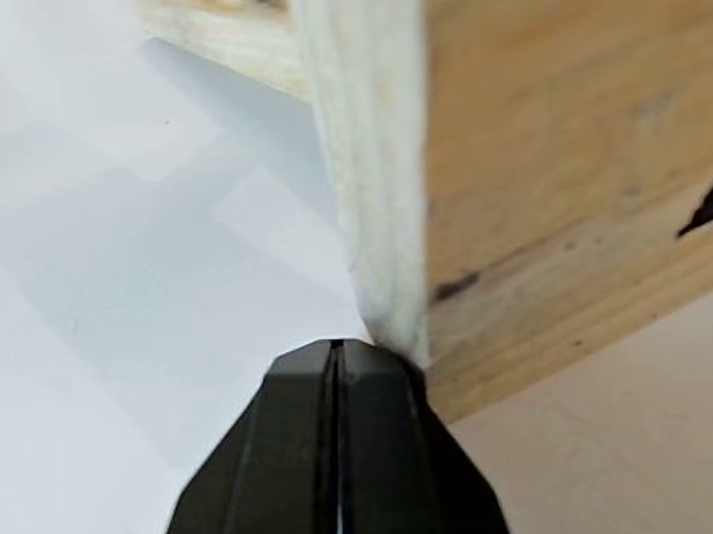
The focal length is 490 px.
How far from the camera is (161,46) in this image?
299 millimetres

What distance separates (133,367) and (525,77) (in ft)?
0.379

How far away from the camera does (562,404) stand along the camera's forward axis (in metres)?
0.103

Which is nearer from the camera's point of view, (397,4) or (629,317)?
(397,4)

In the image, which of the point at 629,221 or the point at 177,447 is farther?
the point at 177,447

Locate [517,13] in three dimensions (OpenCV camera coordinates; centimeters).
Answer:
(2.0, -3.2, 6.9)

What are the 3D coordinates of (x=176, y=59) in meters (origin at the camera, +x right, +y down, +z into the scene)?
(-0.100, -0.114, 0.282)

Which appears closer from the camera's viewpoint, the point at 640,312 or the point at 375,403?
the point at 375,403

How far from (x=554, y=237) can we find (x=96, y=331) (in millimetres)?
129

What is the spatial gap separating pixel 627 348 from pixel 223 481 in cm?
8.8

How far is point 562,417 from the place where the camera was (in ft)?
0.339

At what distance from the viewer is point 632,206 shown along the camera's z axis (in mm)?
86

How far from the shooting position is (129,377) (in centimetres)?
12.9

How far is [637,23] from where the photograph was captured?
81 mm

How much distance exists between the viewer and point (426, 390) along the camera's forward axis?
8.6 centimetres

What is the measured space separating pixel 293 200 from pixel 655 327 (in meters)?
0.116

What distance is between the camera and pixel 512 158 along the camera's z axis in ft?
0.262

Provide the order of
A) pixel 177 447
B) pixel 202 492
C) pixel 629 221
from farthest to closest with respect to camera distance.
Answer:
pixel 177 447 > pixel 629 221 > pixel 202 492

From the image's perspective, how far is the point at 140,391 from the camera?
12.5 cm

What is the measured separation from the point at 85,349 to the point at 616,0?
145 millimetres

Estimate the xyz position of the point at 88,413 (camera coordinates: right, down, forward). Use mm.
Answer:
(-70, 38, 122)

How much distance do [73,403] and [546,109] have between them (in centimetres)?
12.9

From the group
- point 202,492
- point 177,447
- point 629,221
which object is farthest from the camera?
point 177,447
